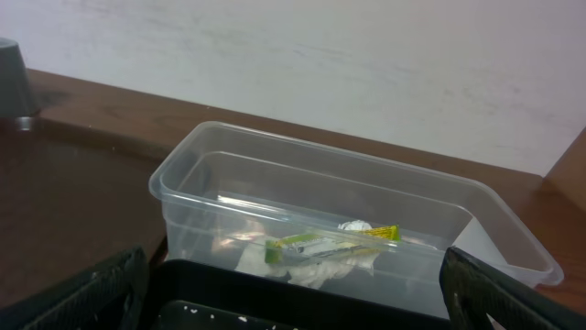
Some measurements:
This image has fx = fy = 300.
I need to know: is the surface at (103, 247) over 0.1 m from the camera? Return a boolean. true
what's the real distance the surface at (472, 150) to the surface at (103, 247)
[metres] 0.665 m
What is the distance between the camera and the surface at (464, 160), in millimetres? 628 mm
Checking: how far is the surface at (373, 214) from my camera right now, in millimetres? 360 mm
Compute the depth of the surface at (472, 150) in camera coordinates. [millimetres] 622 mm
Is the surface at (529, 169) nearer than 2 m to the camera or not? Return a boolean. true
